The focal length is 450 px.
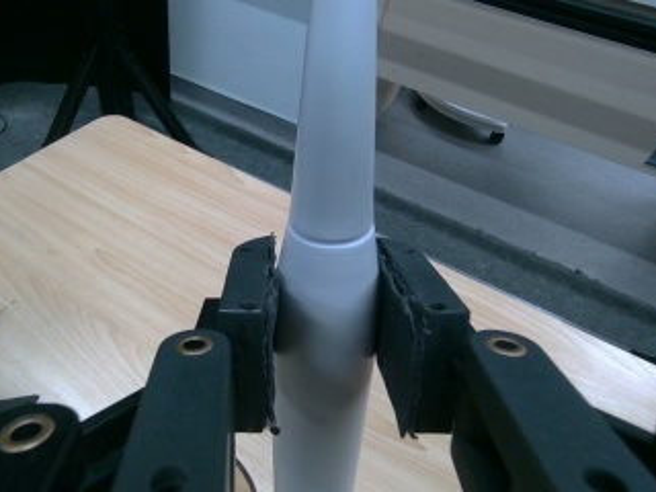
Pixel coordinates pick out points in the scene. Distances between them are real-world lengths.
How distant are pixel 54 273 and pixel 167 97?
121.0 centimetres

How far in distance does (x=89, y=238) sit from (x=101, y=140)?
0.158 metres

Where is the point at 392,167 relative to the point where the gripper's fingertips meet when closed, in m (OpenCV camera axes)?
(0.219, -0.277, 1.444)

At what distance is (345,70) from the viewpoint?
73 millimetres

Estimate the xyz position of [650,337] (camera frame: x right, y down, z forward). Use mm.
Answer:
(832, 237, 1237)

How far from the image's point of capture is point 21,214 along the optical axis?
40.9cm

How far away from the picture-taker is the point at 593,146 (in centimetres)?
120.2

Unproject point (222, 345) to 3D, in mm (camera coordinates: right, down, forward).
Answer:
(-17, 16, 69)

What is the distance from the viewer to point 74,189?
1.450 ft

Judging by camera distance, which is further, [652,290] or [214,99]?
[214,99]

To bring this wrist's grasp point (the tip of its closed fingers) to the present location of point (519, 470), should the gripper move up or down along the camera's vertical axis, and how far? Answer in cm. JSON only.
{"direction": "down", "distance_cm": 2.0}

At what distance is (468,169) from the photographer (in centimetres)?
162.5

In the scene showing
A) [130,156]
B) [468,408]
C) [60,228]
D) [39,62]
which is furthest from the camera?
[39,62]

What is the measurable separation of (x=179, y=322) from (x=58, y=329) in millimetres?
96

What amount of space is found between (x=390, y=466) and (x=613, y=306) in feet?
3.985

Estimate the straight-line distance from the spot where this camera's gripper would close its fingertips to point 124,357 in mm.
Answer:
285

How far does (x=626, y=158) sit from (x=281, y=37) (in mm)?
1002

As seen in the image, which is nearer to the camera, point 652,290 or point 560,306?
point 560,306

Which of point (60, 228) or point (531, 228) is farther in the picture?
point (531, 228)

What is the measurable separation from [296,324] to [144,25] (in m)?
1.509

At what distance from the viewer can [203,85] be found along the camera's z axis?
5.281 ft

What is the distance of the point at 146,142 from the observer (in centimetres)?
51.5

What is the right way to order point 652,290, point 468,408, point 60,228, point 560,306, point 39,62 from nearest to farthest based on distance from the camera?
point 468,408
point 60,228
point 560,306
point 652,290
point 39,62

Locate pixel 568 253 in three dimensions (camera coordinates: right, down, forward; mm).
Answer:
(715, 21, 1405)

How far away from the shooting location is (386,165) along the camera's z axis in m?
1.557

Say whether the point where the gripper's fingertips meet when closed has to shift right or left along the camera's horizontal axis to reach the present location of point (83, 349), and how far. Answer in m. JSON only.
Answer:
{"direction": "left", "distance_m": 0.191}

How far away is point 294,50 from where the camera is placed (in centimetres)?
138.0
